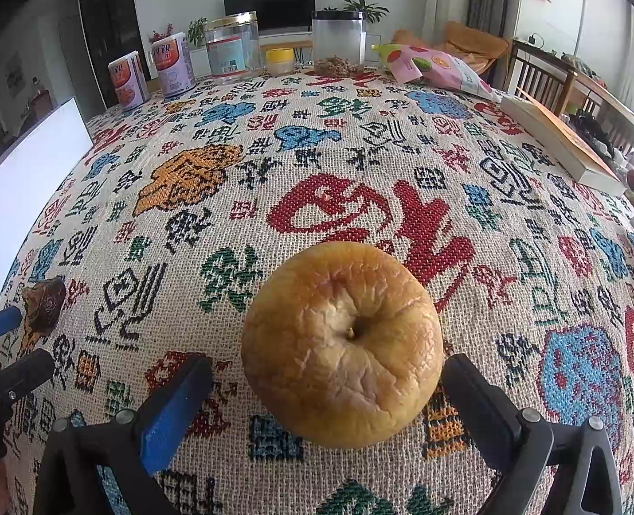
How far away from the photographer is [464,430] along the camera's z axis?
0.085 metres

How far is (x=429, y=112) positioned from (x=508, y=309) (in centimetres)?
24.7

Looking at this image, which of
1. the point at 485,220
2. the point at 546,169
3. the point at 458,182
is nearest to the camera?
the point at 485,220

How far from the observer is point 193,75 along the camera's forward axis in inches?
14.94

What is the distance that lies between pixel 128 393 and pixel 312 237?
13.0 cm

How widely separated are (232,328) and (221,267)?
0.123 ft

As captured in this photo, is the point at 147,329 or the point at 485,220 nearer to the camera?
the point at 147,329

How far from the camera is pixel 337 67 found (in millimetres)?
351

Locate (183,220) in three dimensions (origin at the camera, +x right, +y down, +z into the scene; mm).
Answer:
(-90, -26, 169)

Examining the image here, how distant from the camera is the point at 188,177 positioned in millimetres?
197

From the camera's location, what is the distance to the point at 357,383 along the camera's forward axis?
0.070m

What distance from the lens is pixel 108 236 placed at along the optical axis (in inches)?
6.54

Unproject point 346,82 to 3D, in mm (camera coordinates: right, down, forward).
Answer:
(41, -260, 342)

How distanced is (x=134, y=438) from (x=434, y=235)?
0.555 feet

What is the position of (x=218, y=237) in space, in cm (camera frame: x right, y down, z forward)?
(-5.9, -1.3, 15.6)

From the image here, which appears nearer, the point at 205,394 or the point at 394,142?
the point at 205,394

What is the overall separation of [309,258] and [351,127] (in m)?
0.189

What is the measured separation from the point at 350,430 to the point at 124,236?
0.191 m

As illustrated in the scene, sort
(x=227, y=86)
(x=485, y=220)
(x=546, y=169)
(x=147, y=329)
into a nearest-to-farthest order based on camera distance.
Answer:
(x=147, y=329)
(x=485, y=220)
(x=546, y=169)
(x=227, y=86)

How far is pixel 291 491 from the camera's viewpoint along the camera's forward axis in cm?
7.5

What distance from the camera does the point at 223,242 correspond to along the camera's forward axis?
153mm

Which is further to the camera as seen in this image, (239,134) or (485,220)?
(239,134)

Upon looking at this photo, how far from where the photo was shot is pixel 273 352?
0.075m
